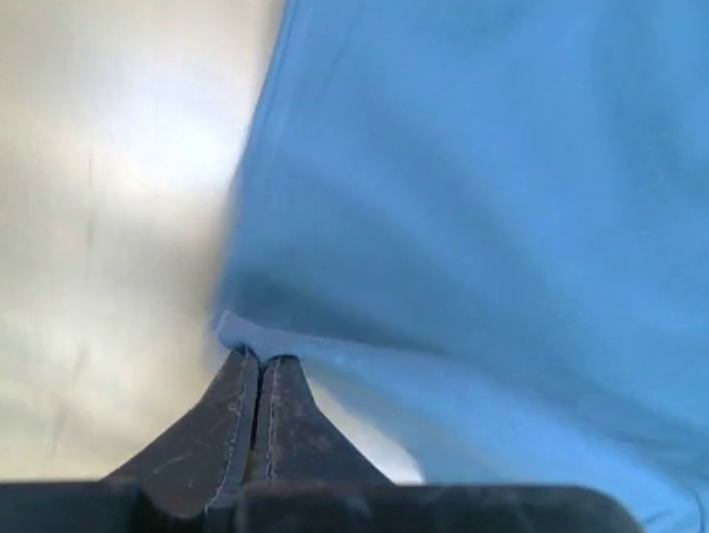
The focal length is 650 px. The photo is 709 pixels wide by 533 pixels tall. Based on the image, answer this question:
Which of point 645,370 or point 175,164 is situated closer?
point 175,164

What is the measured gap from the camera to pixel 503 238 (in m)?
0.319

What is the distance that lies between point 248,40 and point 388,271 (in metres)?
0.125

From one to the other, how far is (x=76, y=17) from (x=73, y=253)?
0.105m

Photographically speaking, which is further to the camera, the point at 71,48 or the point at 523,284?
the point at 523,284

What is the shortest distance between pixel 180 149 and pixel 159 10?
0.062 m

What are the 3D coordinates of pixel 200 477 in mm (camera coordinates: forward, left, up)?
(74, 18, -25)

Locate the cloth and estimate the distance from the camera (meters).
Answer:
(502, 187), 0.316 meters

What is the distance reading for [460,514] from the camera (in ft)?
0.107

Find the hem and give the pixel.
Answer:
[267,337]

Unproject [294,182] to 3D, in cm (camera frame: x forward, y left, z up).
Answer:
(30.1, 2.9, 3.9)

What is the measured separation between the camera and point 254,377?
0.398 ft

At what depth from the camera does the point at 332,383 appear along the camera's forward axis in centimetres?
30.6

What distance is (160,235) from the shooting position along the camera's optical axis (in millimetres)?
290

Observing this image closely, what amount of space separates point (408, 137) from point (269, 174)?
67 mm

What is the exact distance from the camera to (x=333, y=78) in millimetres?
301

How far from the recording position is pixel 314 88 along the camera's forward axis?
300mm

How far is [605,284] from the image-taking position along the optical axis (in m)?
0.332
